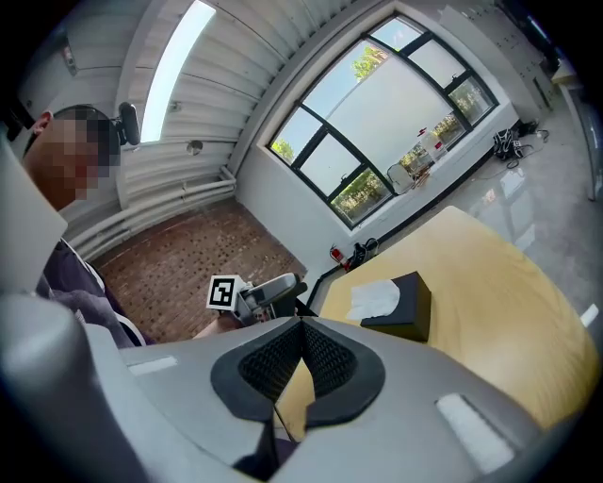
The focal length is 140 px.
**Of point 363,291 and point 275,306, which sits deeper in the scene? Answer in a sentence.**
Of the two, point 363,291 and point 275,306, the farther is point 363,291.

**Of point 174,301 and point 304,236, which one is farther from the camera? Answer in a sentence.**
Measured from the camera, the farther of point 304,236 and point 174,301 is point 304,236.

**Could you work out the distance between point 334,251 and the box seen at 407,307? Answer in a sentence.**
From point 334,251 to the box seen at 407,307 it is 208 centimetres.

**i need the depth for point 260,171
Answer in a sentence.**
The image puts point 260,171 at a depth of 221 centimetres.

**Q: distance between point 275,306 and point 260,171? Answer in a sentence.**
The real-world distance between point 275,306 and point 260,171 is approximately 246 centimetres.

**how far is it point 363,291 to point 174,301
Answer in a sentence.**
A straight line from point 363,291 to point 174,301 would be 178 centimetres long.

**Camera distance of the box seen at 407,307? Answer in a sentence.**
The box seen at 407,307 has a depth from the camera of 20 centimetres.

